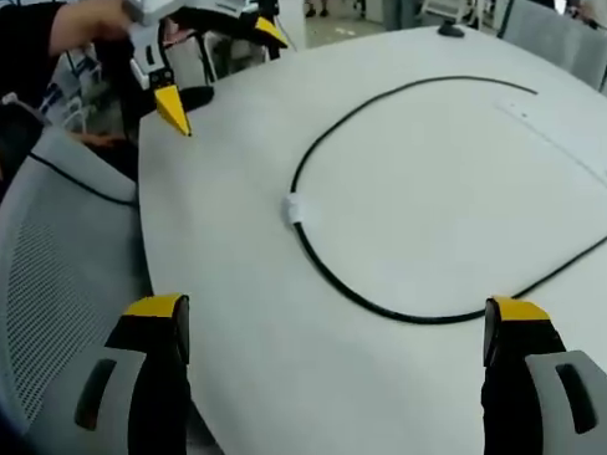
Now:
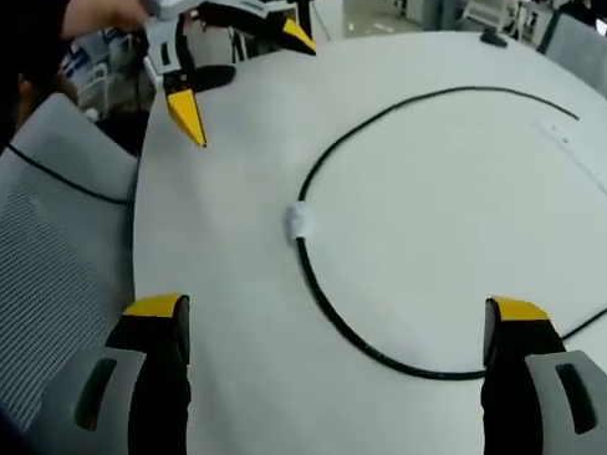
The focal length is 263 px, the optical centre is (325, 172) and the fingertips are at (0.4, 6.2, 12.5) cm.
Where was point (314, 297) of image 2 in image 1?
[318, 271]
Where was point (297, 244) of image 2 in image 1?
[296, 228]
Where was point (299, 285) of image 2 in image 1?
[302, 262]
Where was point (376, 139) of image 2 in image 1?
[353, 133]
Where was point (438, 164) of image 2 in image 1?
[410, 148]
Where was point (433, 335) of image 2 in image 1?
[423, 287]
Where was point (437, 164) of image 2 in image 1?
[409, 148]
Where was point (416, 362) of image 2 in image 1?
[413, 311]
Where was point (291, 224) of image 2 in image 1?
[287, 213]
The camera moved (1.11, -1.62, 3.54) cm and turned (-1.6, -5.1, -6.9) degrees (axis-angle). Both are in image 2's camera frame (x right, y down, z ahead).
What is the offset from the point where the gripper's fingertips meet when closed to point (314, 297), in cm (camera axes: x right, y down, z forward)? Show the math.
Match in image 1: (318, 271)
Lens distortion: too large to triangulate
Estimated depth ≈ 18.1 cm
Right of the camera ≈ -0.9 cm
Down from the camera ≈ 9.4 cm
Offset = (right, down, depth) - fingertips = (-0.9, 9.4, 18.1) - (0.4, 6.2, 12.5) = (-1.3, 3.2, 5.6) cm
Is that point where the fingertips would close? no
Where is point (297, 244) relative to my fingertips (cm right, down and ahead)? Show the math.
Match in image 1: (296, 228)
Lens distortion: too large to triangulate
Estimated depth ≈ 20.9 cm
Right of the camera ≈ -2.3 cm
Down from the camera ≈ 5.9 cm
Offset = (right, down, depth) - fingertips = (-2.3, 5.9, 20.9) - (0.4, 6.2, 12.5) = (-2.7, -0.3, 8.4) cm
Is that point where the fingertips would close? no
